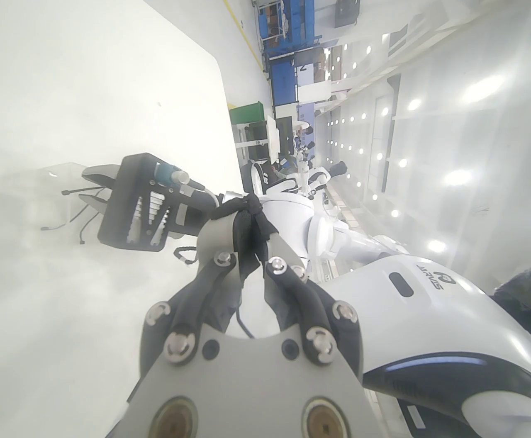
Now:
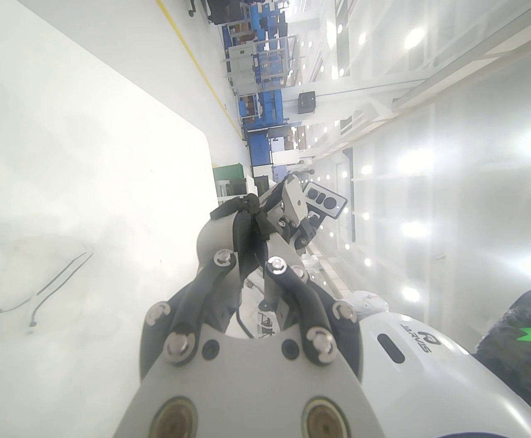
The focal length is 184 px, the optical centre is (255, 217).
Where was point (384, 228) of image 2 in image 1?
[421, 176]
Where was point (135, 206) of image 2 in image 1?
[148, 142]
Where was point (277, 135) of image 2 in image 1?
[305, 62]
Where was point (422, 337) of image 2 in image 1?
[437, 276]
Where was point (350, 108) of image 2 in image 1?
[407, 13]
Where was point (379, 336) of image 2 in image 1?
[391, 274]
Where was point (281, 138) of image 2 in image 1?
[310, 66]
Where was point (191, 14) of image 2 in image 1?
out of view
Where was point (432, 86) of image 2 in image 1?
out of view
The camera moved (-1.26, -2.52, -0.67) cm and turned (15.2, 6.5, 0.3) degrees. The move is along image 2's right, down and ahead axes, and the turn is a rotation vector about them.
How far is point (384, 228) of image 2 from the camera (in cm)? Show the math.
Match in image 1: (421, 176)
Lens distortion: small
With the camera's turn undone = (421, 176) rotated by (-15.2, -6.5, -0.3) degrees = (383, 226)
Shift in y = 226 - 228 = -2 px, too small to triangulate
Estimated depth: about 495.9 cm
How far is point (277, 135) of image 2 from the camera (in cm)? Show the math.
Match in image 1: (305, 62)
Lens distortion: small
With the camera's turn undone = (305, 62) rotated by (-15.2, -6.5, -0.3) degrees = (277, 134)
Shift in y = 134 - 135 = -1 px, too small to triangulate
Estimated depth: about 592.5 cm
